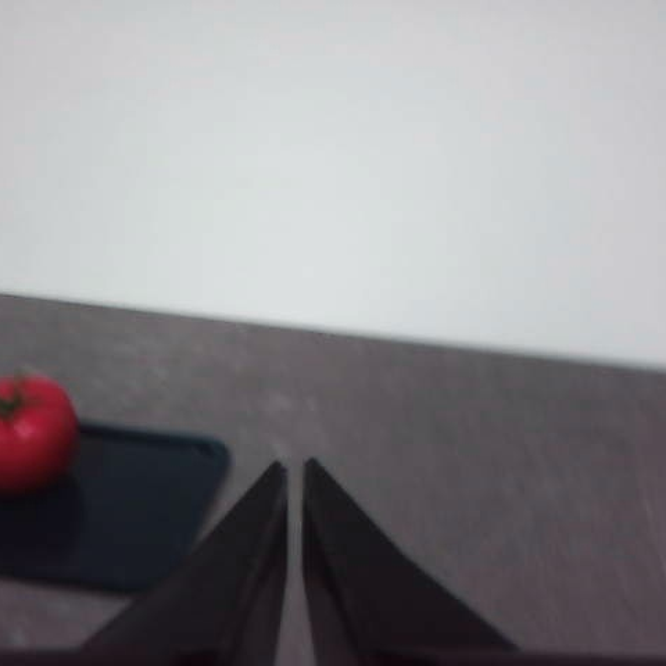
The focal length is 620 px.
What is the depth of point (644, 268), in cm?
66.7
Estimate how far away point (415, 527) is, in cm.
42.6
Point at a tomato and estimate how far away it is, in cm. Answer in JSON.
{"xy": [17, 429], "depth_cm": 39.9}
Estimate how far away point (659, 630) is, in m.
0.355
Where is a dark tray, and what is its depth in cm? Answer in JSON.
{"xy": [111, 527], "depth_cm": 39.9}
